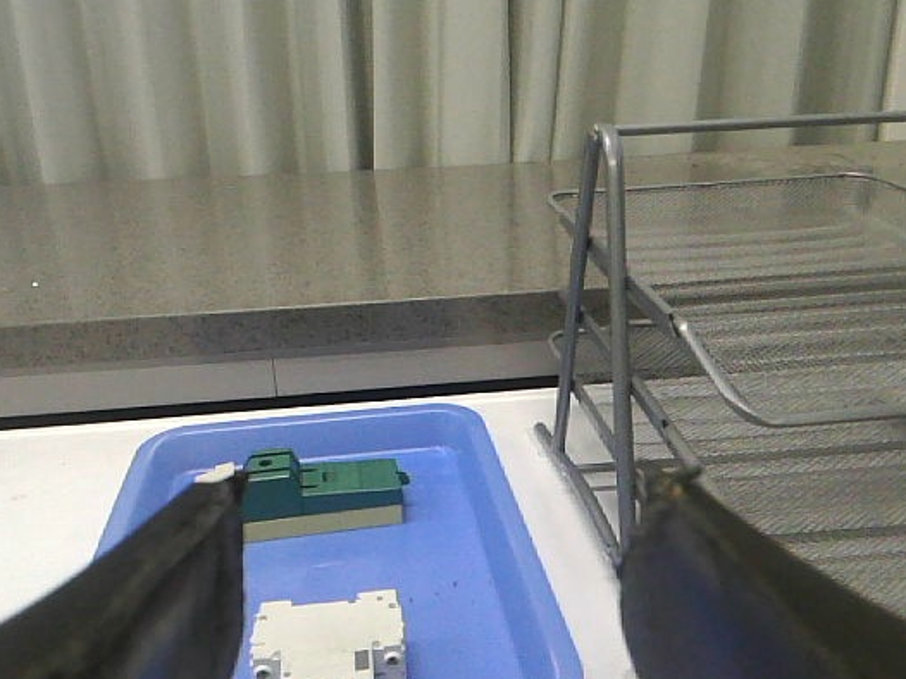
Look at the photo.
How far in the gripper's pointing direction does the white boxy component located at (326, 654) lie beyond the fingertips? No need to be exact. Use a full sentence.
The remaining forward travel before the fingers are even with the white boxy component located at (326, 654) is 0.24 metres.
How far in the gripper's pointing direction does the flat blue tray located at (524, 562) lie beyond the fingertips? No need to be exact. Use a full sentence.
The remaining forward travel before the fingers are even with the flat blue tray located at (524, 562) is 0.32 metres.
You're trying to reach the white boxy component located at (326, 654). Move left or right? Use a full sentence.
Relative to the end effector, the white boxy component located at (326, 654) falls on the left.
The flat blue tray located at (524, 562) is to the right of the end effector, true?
yes
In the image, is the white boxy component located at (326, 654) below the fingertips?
Yes.
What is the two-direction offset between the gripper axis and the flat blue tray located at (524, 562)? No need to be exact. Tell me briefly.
Move the gripper 0.06 metres right and 0.22 metres down.
